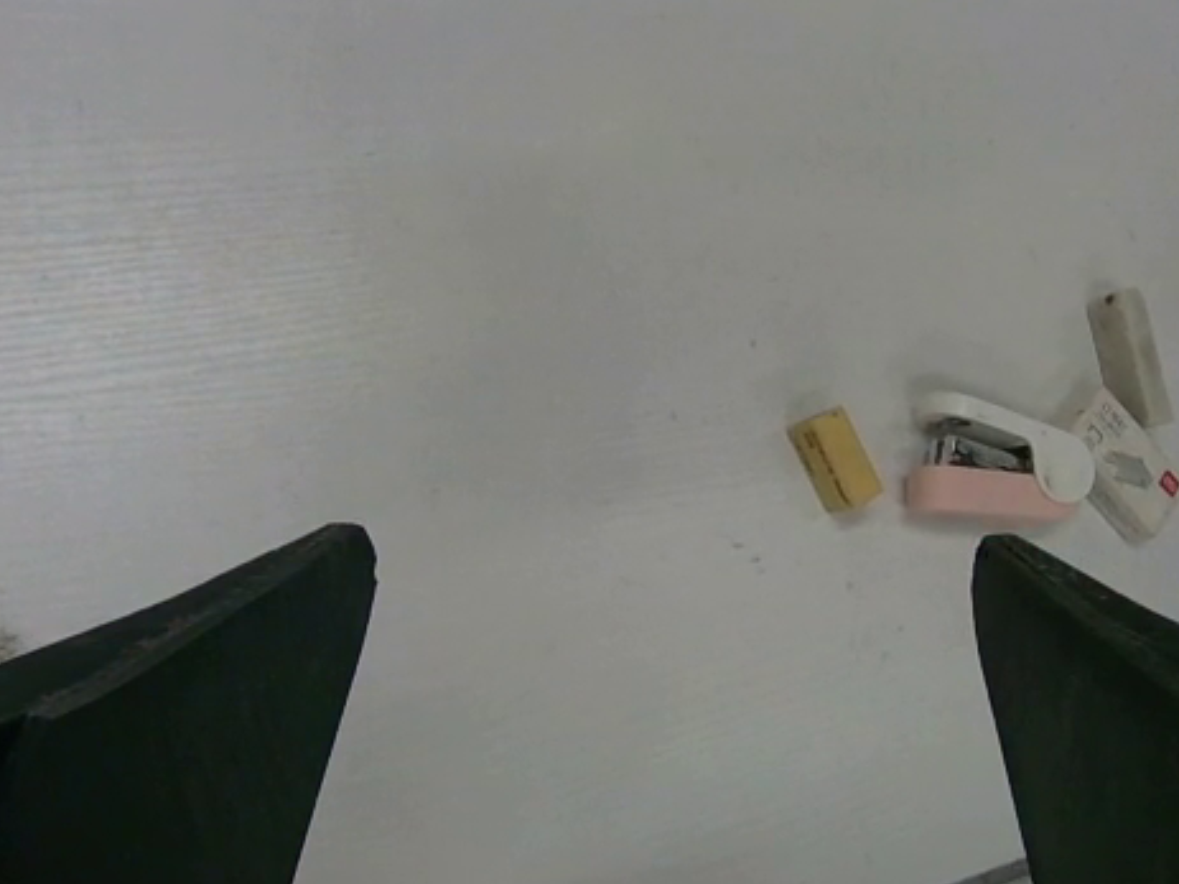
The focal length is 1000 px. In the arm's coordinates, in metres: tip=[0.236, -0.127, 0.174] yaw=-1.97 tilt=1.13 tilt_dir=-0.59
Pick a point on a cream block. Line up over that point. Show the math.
Cream block: pixel (1129, 345)
Spot straight below the gripper: (482, 598)
Gap right in the picture ≈ 0.235 m
Gap up in the picture ≈ 0.100 m
Picture right, in the arm's axes = (cos(yaw), sin(yaw)) = (cos(-1.97), sin(-1.97)) = (-0.389, -0.921)
Picture up, in the arm's axes = (-sin(yaw), cos(yaw)) = (0.921, -0.389)
Move = gap right · picture right + gap up · picture up = 0.235 · (-0.389, -0.921) + 0.100 · (0.921, -0.389) = (0.001, -0.255) m
Target = tip + move = (0.236, -0.127) + (0.001, -0.255) = (0.237, -0.382) m
Distance to move = √(0.001² + (-0.255)²) = 0.255 m
Lined up before the move (within 0.02 m)? 0.255 ≥ 0.02, so no
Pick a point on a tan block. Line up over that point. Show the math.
Tan block: pixel (833, 457)
Spot straight below the gripper: (482, 598)
Gap right in the picture ≈ 0.107 m
Gap up in the picture ≈ 0.047 m
Picture right, in the arm's axes = (cos(yaw), sin(yaw)) = (cos(-1.97), sin(-1.97)) = (-0.389, -0.921)
Picture up, in the arm's axes = (-sin(yaw), cos(yaw)) = (0.921, -0.389)
Move = gap right · picture right + gap up · picture up = 0.107 · (-0.389, -0.921) + 0.047 · (0.921, -0.389) = (0.002, -0.117) m
Target = tip + move = (0.236, -0.127) + (0.002, -0.117) = (0.238, -0.244) m
Distance to move = √(0.002² + (-0.117)²) = 0.117 m
Lined up before the move (within 0.02 m)? 0.117 ≥ 0.02, so no
